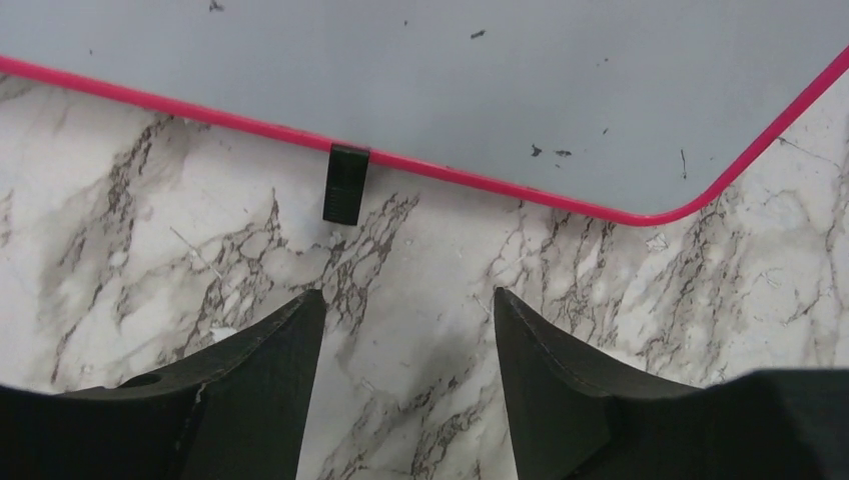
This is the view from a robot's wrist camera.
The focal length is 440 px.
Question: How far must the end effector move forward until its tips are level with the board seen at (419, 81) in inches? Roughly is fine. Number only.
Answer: 2

